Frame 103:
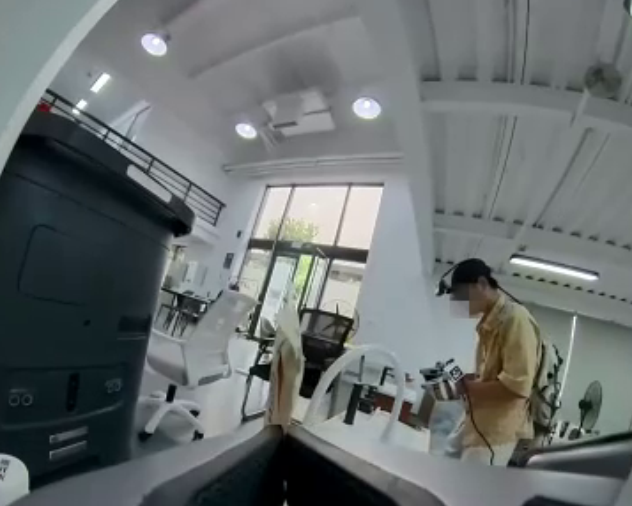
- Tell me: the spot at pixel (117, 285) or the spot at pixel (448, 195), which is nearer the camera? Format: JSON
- {"estimate": "spot at pixel (117, 285)"}
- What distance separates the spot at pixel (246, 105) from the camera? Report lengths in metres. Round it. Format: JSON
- {"estimate_m": 5.5}
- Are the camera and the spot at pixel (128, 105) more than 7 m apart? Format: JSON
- {"estimate": false}
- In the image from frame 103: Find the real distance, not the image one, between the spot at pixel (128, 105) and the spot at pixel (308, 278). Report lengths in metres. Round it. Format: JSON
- {"estimate_m": 5.1}
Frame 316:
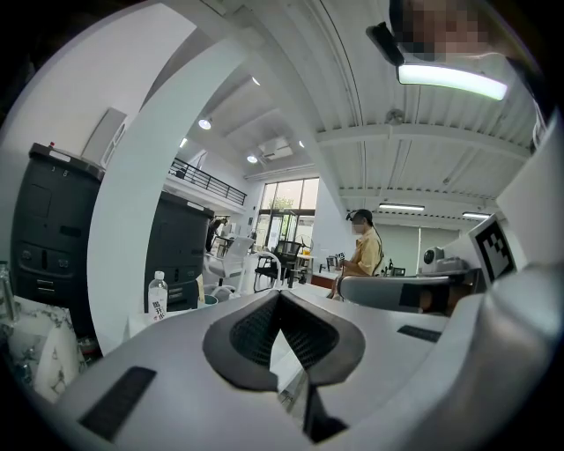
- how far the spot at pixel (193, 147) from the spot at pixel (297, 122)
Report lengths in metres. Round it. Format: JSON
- {"estimate_m": 5.3}
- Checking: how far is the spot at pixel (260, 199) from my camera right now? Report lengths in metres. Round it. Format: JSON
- {"estimate_m": 6.6}
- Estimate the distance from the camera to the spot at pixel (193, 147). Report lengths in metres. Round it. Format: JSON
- {"estimate_m": 4.5}
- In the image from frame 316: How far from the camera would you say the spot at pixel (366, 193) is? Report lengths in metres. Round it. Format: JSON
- {"estimate_m": 2.8}
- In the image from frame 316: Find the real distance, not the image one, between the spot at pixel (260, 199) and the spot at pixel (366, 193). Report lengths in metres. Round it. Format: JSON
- {"estimate_m": 4.9}
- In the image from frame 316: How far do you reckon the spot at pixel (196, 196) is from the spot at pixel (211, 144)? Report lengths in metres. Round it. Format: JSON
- {"estimate_m": 2.4}
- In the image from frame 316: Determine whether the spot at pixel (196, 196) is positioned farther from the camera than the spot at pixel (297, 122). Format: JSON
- {"estimate": true}
